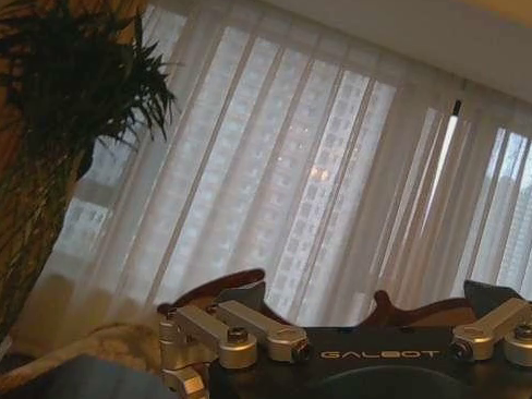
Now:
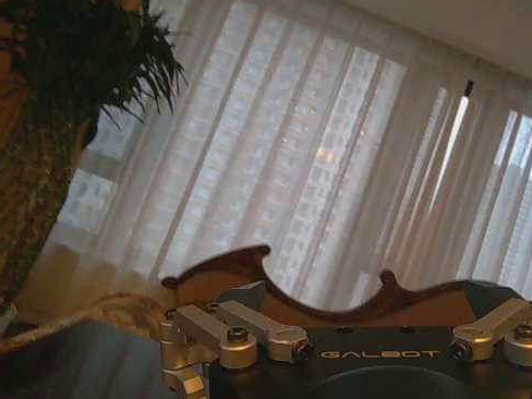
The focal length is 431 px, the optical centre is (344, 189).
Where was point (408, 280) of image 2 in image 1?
[402, 300]
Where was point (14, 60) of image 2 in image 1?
[10, 94]
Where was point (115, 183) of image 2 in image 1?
[110, 210]
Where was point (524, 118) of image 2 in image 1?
[512, 135]
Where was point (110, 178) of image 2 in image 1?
[105, 205]
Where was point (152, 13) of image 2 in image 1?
[145, 46]
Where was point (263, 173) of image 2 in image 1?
[257, 196]
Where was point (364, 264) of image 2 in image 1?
[359, 283]
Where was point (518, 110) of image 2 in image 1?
[506, 128]
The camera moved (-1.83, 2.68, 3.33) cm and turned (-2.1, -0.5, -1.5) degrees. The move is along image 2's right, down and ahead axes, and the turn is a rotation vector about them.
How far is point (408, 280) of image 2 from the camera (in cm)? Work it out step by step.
Match in image 1: (402, 300)
Lens distortion: small
With the camera's turn undone = (402, 300) rotated by (2.1, 0.5, 1.5) degrees = (403, 285)
Parallax in x = 403 - 408 = -5 px, too small to triangulate
Depth by eye ≈ 248.6 cm
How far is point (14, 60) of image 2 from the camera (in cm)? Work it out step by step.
Match in image 1: (10, 94)
Lens distortion: too large to triangulate
Depth by eye ≈ 160.3 cm
